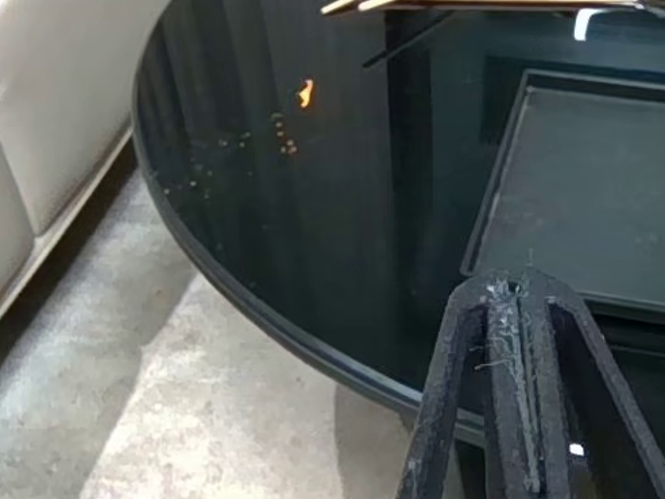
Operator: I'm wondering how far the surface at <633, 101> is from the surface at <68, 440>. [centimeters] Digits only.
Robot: 73.5
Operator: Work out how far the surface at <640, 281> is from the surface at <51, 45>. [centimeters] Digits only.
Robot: 79.7
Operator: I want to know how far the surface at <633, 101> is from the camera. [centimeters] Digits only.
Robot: 67.8
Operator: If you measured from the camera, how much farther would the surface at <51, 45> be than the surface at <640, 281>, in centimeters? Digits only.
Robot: 56.3
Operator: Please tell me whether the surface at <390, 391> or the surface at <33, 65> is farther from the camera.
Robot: surface at <33, 65>
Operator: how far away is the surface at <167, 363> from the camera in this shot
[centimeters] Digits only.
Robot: 112.2
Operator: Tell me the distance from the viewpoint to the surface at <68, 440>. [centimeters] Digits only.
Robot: 105.0
